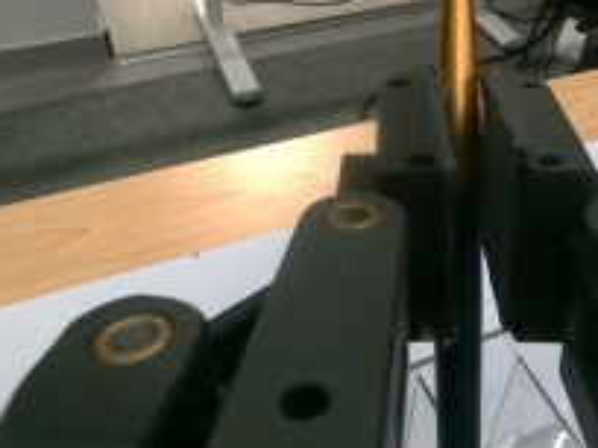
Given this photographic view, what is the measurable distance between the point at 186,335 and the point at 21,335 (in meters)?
0.297

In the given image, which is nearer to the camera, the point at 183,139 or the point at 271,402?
the point at 271,402

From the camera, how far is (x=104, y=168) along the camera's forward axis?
1.433m

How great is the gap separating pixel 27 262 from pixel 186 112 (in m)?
1.202

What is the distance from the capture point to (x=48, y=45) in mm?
1630

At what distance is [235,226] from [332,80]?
4.246ft

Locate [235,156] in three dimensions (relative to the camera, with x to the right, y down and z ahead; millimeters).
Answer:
(-42, -47, 457)

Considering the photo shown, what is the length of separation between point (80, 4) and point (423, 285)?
168.0cm

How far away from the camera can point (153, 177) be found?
446 millimetres

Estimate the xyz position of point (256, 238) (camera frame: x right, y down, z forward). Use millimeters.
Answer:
(-22, 8, 375)

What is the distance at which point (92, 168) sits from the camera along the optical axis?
1434 mm

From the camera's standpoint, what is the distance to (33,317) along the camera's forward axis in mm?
343

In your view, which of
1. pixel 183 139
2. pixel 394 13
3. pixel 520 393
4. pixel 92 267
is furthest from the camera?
pixel 394 13

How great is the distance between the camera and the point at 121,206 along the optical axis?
1.397ft

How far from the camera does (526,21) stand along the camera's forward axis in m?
1.814

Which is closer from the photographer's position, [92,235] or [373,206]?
[373,206]

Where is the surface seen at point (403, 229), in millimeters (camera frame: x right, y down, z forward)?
(13, 1, 76)

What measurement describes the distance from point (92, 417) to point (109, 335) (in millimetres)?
11

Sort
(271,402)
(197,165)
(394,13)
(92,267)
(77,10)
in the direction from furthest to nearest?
(394,13) > (77,10) > (197,165) > (92,267) > (271,402)

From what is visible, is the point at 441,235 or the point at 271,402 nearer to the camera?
the point at 271,402

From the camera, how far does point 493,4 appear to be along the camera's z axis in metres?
1.896

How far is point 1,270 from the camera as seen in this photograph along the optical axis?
0.394 meters

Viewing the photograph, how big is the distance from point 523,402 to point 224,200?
244 mm
